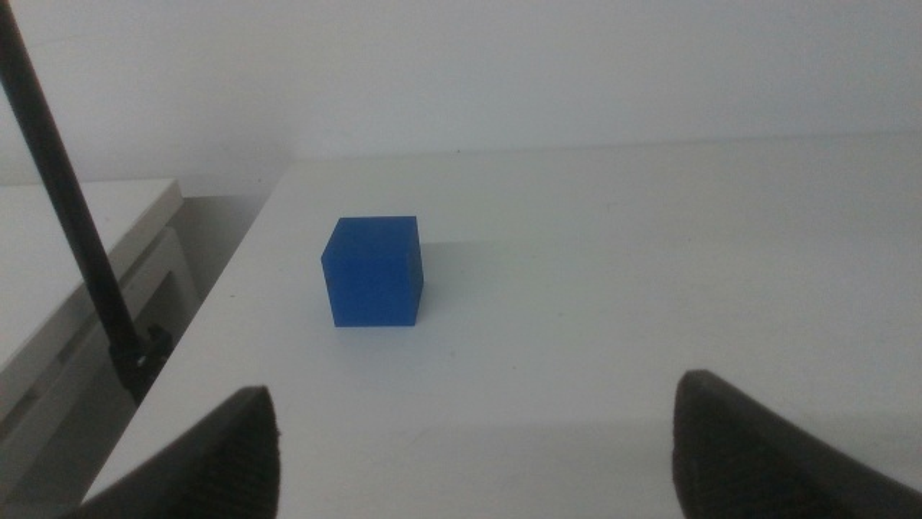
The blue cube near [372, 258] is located 0.250 m from the end effector's fingertips.
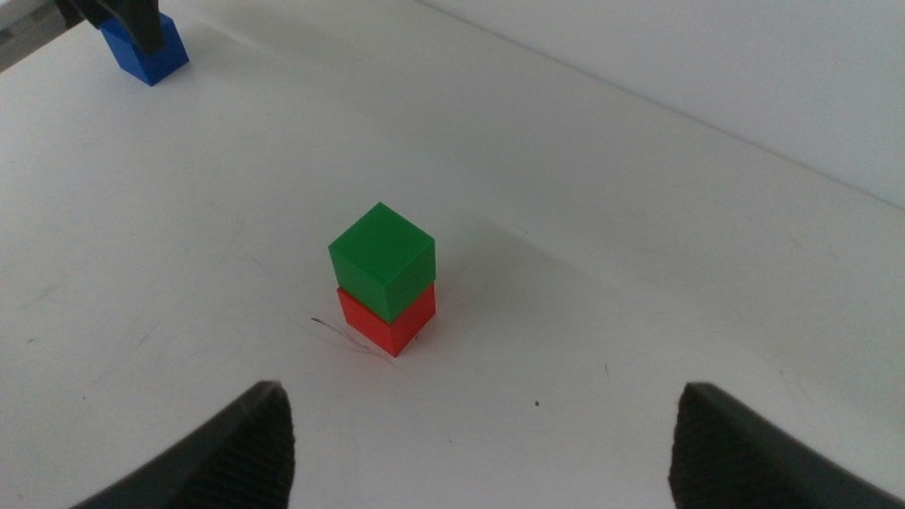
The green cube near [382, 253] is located 0.297 m from the end effector's fingertips.
